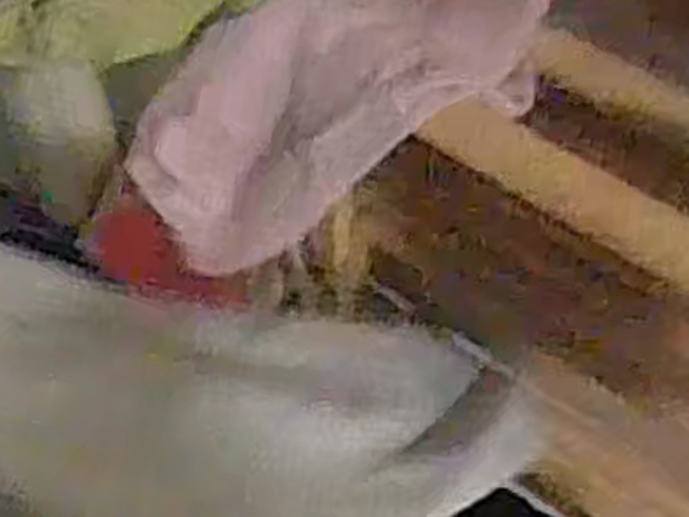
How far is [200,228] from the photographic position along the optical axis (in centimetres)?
43.7

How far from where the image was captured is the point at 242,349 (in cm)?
49.5

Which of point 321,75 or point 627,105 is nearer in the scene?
point 321,75

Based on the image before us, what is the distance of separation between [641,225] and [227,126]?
148mm

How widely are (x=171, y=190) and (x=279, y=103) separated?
52mm

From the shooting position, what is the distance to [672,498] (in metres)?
0.78

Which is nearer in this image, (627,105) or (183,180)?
(183,180)

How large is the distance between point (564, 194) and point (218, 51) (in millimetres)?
131

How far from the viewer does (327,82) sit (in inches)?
16.00

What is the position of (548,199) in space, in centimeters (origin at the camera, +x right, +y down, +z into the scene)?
(6.5, -1.9, 38.4)

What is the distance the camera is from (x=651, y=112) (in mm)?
505

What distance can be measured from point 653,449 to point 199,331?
409 millimetres

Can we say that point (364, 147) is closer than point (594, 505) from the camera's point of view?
Yes

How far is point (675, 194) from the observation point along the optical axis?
1.647 feet

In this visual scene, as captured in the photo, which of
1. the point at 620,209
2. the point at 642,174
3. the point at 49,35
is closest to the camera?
the point at 620,209

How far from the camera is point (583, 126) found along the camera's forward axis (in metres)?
0.52

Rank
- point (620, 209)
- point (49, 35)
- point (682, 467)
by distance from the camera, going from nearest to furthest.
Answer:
point (620, 209) → point (49, 35) → point (682, 467)

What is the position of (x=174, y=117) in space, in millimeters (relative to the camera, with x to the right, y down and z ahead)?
(-61, -51, 426)

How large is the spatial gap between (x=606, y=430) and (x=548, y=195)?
0.45 metres

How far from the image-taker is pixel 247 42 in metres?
0.42

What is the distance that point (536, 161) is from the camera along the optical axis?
391 millimetres

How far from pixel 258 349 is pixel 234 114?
0.12m

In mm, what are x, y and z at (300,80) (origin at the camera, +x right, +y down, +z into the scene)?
(-15, -62, 409)
